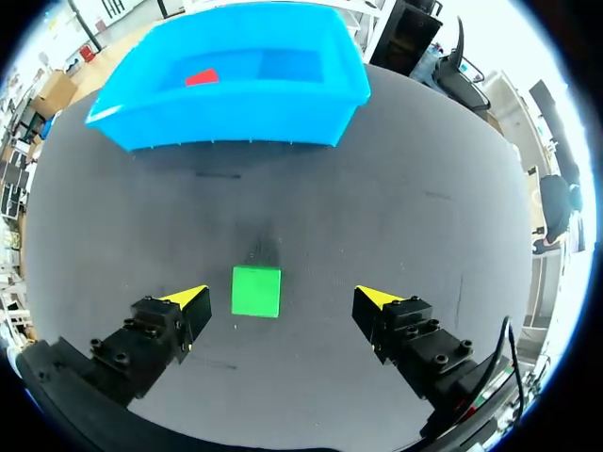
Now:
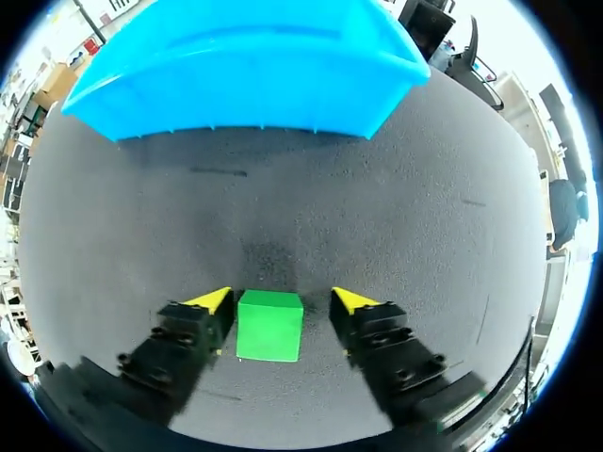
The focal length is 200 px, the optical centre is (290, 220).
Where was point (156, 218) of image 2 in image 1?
[167, 214]
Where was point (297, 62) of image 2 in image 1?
[273, 92]
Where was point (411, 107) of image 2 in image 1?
[378, 116]
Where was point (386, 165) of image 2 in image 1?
[353, 166]
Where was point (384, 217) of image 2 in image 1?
[351, 208]
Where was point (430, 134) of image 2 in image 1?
[395, 137]
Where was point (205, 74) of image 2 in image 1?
[207, 102]
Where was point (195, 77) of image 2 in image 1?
[199, 103]
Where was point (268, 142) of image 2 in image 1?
[256, 152]
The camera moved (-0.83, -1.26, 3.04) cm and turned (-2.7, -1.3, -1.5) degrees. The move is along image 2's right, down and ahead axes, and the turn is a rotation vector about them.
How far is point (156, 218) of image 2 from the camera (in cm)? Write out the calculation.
In image 1: (167, 214)
Lens distortion: too large to triangulate
Estimated depth ≈ 10.6 cm
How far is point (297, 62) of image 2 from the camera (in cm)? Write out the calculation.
In image 1: (273, 92)
Lens distortion: too large to triangulate
Estimated depth ≈ 6.2 cm
